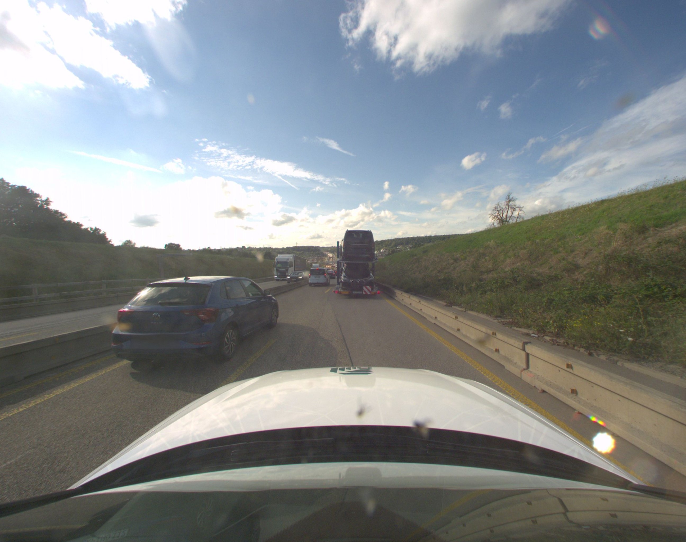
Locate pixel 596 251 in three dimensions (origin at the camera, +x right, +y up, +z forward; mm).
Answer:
(9604, 674, 9912)

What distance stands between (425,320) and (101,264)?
6828 centimetres

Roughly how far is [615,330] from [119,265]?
2971 inches

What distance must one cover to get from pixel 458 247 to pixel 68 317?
107 feet

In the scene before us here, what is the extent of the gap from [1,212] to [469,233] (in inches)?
3916

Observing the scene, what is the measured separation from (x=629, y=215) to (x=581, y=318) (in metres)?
13.4

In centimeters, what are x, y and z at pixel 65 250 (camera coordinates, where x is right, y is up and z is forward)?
(-5405, 365, 4915)

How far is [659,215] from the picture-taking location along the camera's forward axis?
37.7 ft

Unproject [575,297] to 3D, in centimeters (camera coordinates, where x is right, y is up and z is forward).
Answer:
(574, -71, 646)

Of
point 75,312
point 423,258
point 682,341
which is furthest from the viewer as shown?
point 423,258

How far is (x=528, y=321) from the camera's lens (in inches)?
249

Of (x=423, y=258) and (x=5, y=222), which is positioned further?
(x=5, y=222)

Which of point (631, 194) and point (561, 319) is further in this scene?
point (631, 194)

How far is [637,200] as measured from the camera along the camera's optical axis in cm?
1440

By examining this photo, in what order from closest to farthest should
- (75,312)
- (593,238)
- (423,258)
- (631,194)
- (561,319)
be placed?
(561,319) → (75,312) → (593,238) → (631,194) → (423,258)

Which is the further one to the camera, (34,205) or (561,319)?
(34,205)

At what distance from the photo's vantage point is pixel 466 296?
10365 millimetres

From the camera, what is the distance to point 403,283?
67.3 ft

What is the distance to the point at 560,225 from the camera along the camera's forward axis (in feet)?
59.1

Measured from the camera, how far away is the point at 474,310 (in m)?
8.95

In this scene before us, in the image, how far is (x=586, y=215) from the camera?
665 inches

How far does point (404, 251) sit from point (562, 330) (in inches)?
2393

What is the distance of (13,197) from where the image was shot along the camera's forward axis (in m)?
59.0
